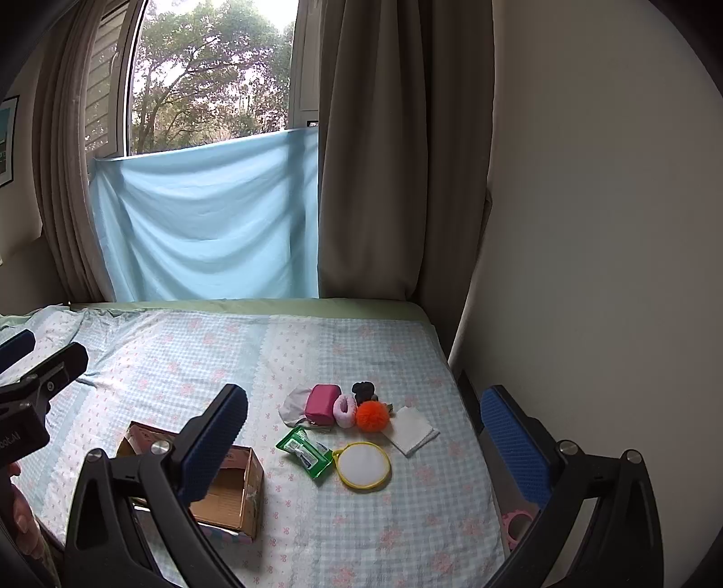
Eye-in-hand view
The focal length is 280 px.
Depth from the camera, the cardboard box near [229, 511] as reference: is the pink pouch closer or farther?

Farther.

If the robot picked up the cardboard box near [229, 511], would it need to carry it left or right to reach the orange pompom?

Right.

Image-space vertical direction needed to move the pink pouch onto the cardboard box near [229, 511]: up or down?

Down.

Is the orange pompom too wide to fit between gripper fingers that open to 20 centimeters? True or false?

False.

